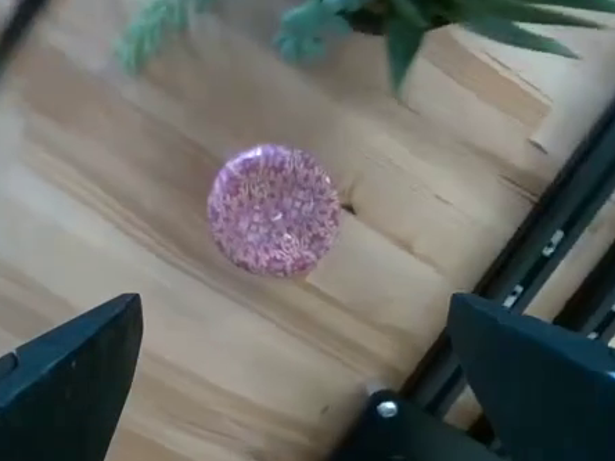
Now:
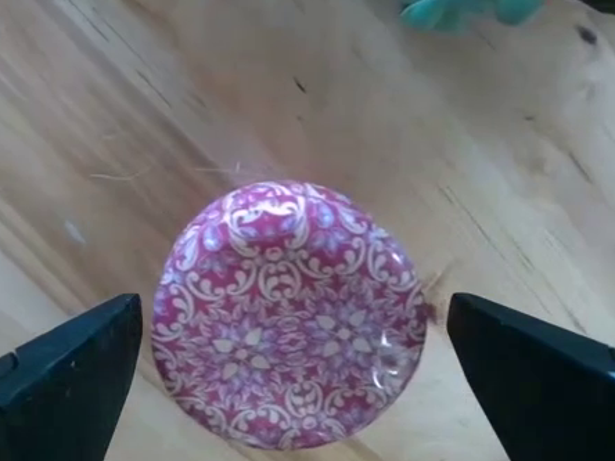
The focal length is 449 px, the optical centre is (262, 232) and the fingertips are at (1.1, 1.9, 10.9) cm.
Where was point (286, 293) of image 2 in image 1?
[264, 192]
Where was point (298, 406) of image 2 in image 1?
[288, 247]
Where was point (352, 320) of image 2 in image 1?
[299, 196]
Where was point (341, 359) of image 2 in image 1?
[301, 217]
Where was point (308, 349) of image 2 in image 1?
[284, 217]
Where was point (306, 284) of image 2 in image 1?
[272, 185]
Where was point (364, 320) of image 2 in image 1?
[304, 194]
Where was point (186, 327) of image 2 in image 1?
[224, 219]
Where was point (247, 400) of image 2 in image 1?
[263, 250]
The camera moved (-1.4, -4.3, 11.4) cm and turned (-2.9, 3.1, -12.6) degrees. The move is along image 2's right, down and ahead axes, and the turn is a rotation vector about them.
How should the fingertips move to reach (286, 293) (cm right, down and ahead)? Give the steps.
In image 1: (264, 192)
Lens distortion: small
With the camera's turn undone = (264, 192) rotated by (2.9, -3.1, 12.6) degrees = (251, 168)
Parallax in y = 168 − 293 = -125 px
Pixels from centre = 168 − 232 = -64 px
Depth = (focal length × move down − pixels from centre × move ahead) / parallax = (449 × (-4.3) − (-64) × 11.4) / (-125) = (-1930.7 − (-729.6)) / (-125) = -1201.1 / (-125) = 9.6 cm
Right of the camera = (x − centre x) × depth / focal length = (286 − 262) × 9.6 / 449 = 0.5 cm
Down from the camera = (y − centre y) × depth / focal length = (293 − 232) × 9.6 / 449 = 1.3 cm
From the fingertips = (right, down, depth) − fingertips = (0.5, 1.3, 9.6) − (1.1, 1.9, 10.9) = (-0.6, -0.6, -1.3) cm
Would the fingertips close on that exact spot? yes
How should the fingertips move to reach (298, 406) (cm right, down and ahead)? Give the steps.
In image 1: (288, 247)
Lens distortion: small
With the camera's turn undone = (288, 247) rotated by (2.9, -3.1, 12.6) degrees = (262, 227)
Parallax in y = 227 − 406 = -179 px
Pixels from centre = 227 − 232 = -5 px
Depth = (focal length × move down − pixels from centre × move ahead) / parallax = (449 × (-4.3) − (-5) × 11.4) / (-179) = (-1930.7 − (-57)) / (-179) = -1873.7 / (-179) = 10.5 cm
Right of the camera = (x − centre x) × depth / focal length = (298 − 262) × 10.5 / 449 = 0.8 cm
Down from the camera = (y − centre y) × depth / focal length = (406 − 232) × 10.5 / 449 = 4.1 cm
From the fingertips = (right, down, depth) − fingertips = (0.8, 4.1, 10.5) − (1.1, 1.9, 10.9) = (-0.3, 2.2, -0.4) cm
Would the fingertips close on that exact spot? no
